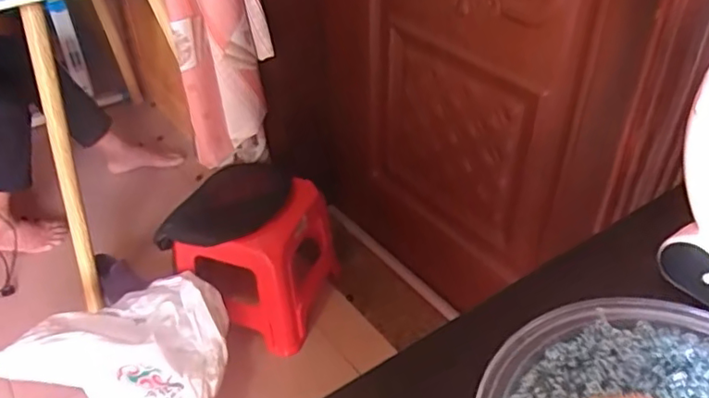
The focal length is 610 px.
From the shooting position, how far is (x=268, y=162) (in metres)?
1.425

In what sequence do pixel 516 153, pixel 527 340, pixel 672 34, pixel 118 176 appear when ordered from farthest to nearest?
pixel 118 176, pixel 516 153, pixel 672 34, pixel 527 340

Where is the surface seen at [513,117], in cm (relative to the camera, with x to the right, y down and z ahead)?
(26.6, -13.7, 101.4)

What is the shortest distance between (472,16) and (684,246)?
0.639 m

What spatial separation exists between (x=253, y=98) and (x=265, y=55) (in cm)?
9.1

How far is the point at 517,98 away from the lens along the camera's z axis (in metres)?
0.985

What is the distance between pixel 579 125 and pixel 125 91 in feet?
6.143

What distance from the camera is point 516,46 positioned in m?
0.937

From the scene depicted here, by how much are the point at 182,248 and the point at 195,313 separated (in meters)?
0.136

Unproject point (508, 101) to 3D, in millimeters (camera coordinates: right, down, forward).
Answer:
(257, -163, 1010)

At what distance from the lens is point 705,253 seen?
423 millimetres

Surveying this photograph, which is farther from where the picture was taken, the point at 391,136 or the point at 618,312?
the point at 391,136

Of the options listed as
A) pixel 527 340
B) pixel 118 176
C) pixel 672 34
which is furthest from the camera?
pixel 118 176

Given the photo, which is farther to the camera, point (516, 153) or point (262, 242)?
point (262, 242)

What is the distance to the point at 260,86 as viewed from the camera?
49.14 inches

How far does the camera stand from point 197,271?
1.321m

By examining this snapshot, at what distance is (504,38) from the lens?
93.5 centimetres

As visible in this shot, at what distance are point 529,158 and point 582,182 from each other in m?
0.096

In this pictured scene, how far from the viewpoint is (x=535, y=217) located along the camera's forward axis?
1.080 m

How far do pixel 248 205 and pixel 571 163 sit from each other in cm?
69.9

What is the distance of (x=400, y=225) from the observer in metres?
1.392

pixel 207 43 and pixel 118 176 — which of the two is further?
pixel 118 176

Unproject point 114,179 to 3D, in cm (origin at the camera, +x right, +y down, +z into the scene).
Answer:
(-77.4, -6.4, 195.3)
